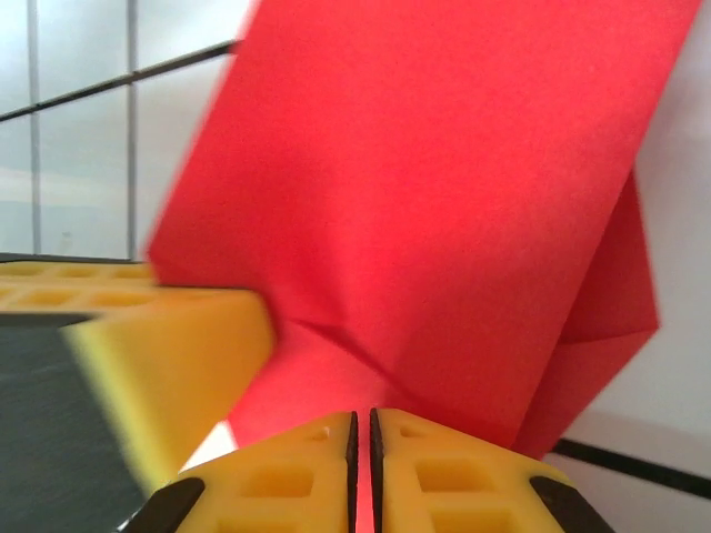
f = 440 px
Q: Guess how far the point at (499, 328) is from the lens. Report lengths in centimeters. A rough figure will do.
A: approx. 9 centimeters
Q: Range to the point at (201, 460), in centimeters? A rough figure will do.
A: approx. 16 centimeters
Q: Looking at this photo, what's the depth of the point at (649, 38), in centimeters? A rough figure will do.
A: approx. 7 centimeters
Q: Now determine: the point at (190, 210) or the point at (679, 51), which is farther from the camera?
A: the point at (190, 210)
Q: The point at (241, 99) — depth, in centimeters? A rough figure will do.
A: approx. 10 centimeters
